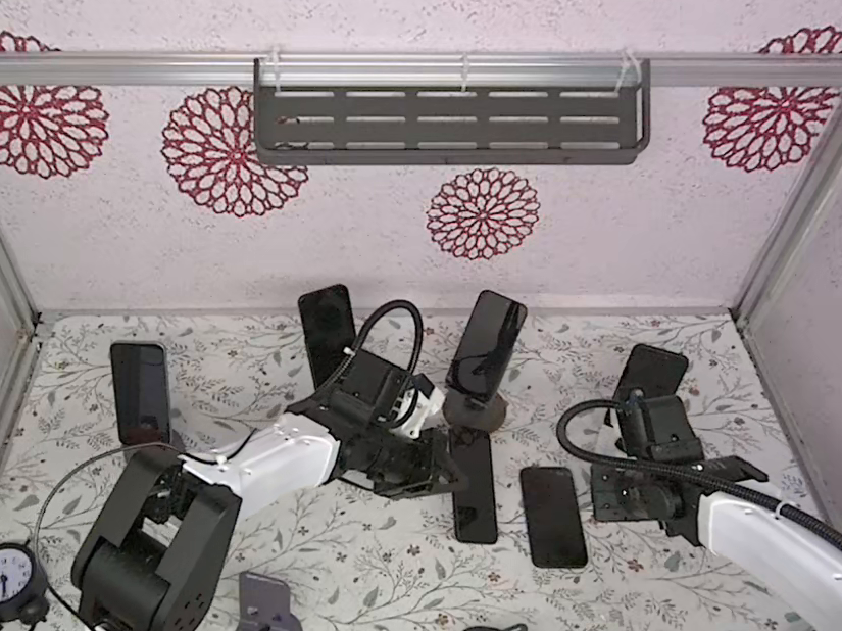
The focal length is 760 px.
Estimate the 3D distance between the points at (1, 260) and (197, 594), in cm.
81.7
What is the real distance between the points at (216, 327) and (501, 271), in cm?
47.0
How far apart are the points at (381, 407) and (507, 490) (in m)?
0.303
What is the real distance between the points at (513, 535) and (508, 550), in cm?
2.2
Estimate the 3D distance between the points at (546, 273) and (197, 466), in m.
0.813
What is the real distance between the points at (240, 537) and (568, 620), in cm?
42.1
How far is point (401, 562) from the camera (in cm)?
96.2
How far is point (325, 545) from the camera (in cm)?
98.1
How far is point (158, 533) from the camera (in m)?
0.987
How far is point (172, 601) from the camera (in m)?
0.539
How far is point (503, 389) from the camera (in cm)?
114.4
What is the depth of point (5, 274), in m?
1.183
